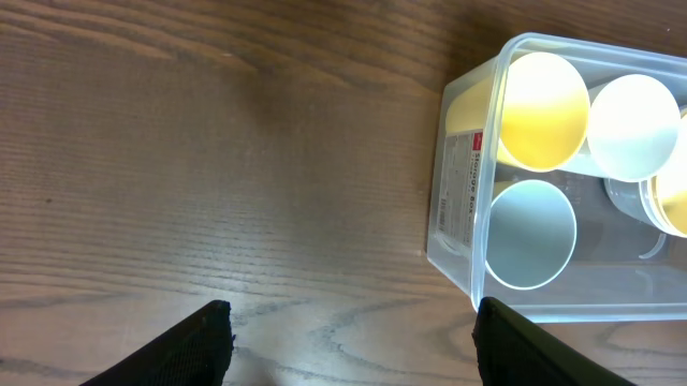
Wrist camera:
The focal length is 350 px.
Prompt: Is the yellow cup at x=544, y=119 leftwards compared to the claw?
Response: nope

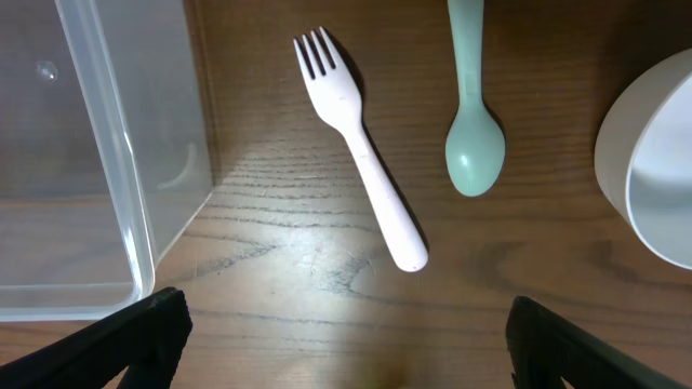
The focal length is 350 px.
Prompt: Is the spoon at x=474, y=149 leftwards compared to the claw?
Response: nope

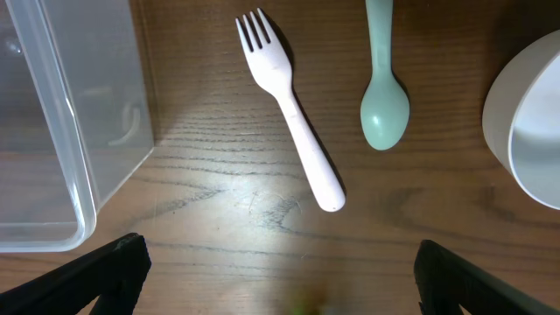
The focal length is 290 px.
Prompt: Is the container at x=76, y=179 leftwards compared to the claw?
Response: yep

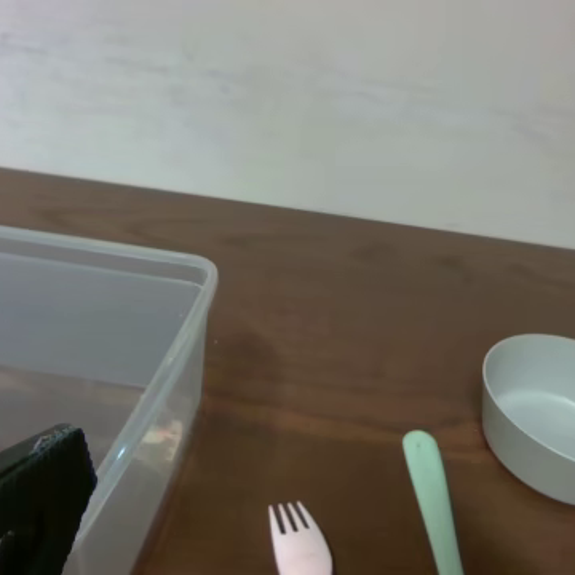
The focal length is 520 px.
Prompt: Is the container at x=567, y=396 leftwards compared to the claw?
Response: nope

